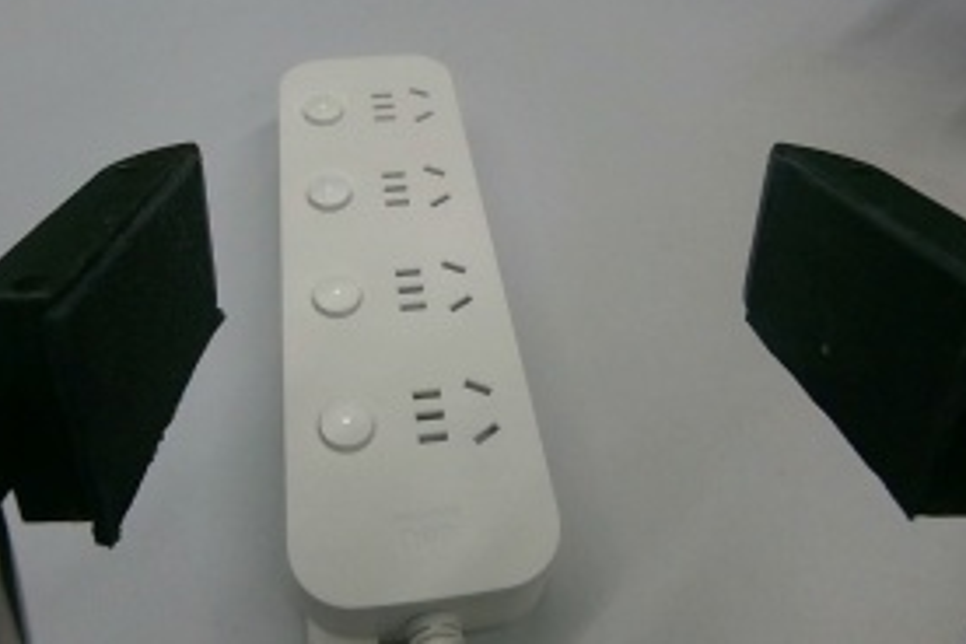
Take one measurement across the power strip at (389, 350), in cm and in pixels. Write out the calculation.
Real size ≈ 6.6 cm
Opposite edges: (285, 352), (516, 348)
Apparent size = √((516 - 285)² + (352 - 348)²) = 231 px
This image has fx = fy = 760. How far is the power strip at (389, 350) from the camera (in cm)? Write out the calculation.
Depth = focal length × real size / apparent size = 760 × 6.6 / 231 = 21.7 cm
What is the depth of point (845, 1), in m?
0.396
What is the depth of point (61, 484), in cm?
7.6
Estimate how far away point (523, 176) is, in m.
0.307
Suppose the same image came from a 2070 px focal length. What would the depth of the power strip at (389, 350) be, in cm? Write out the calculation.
Depth = focal length × real size / apparent size = 2070 × 6.6 / 231 = 59.1 cm
